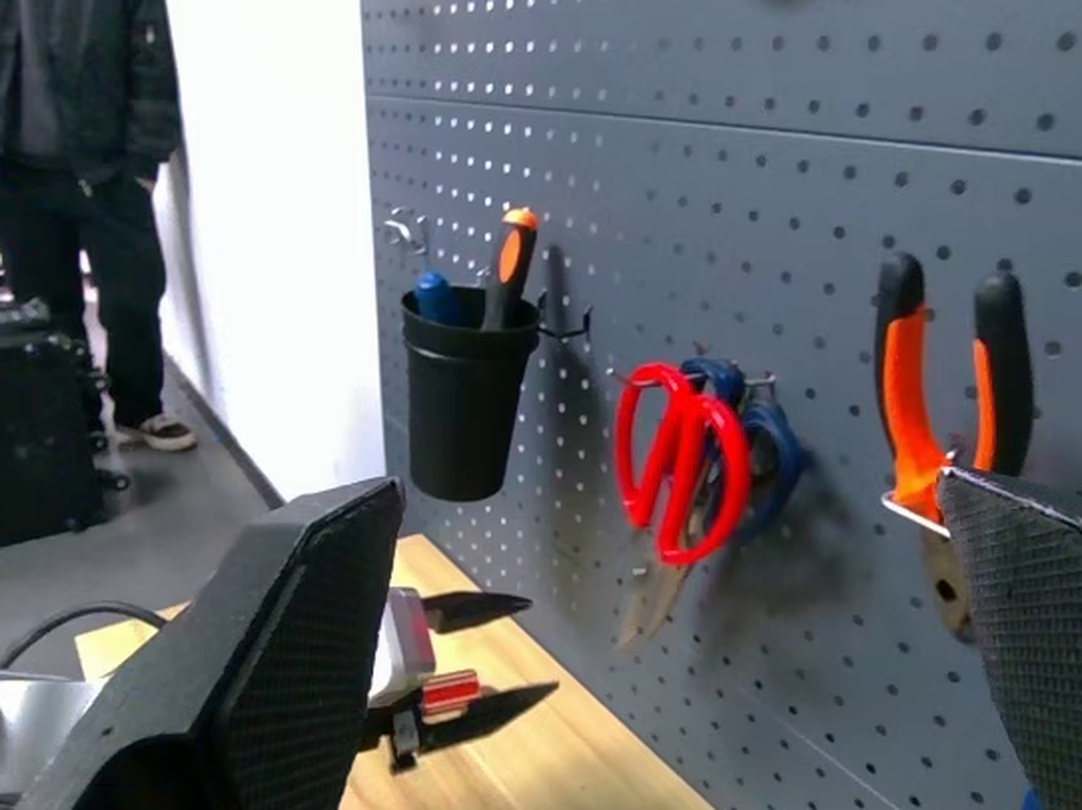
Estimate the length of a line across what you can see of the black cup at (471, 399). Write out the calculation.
Physical size: about 13.4 cm
Endpoints: (471, 288), (471, 499)
Apparent size = 499 - 288 = 211 px
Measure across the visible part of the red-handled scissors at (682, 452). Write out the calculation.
Physical size: about 9.4 cm
Endpoints: (678, 370), (689, 563)
Apparent size = sqrt((689 - 678)^2 + (563 - 370)^2) = 193 px
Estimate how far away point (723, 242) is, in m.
0.380
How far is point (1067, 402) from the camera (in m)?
0.274
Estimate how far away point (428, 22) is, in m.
0.545
